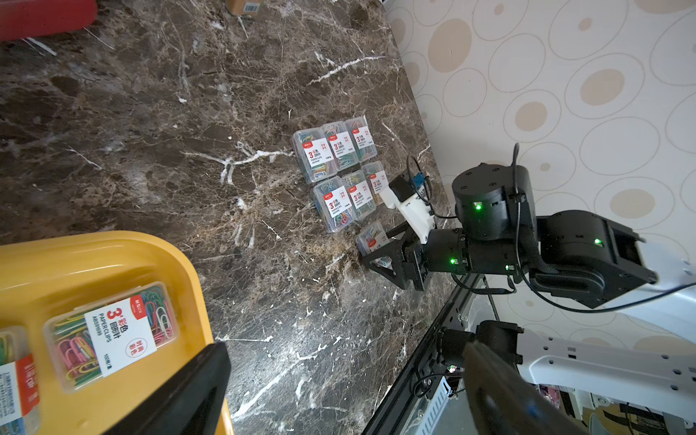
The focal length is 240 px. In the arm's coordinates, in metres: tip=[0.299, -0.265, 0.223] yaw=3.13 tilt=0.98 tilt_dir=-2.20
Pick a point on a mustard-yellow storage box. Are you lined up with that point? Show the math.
Mustard-yellow storage box: at (113, 260)
Where the gripper would land if it went straight down: (210, 317)
Error right in the picture ≈ -0.083 m
Error up in the picture ≈ 0.047 m
Picture right, in the arm's axes = (cos(yaw), sin(yaw)) = (cos(3.13), sin(3.13)) = (-1.000, 0.012)
Picture up, in the arm's axes = (-sin(yaw), cos(yaw)) = (-0.012, -1.000)
Move = error right · picture right + error up · picture up = -0.083 · (-1.000, 0.012) + 0.047 · (-0.012, -1.000) = (0.082, -0.048) m
New position = tip + move = (0.299, -0.265) + (0.082, -0.048) = (0.381, -0.313) m
Distance to move = √(0.082² + (-0.048)²) = 0.095 m
Lined up (within 0.02 m)? 0.095 ≥ 0.02, so no
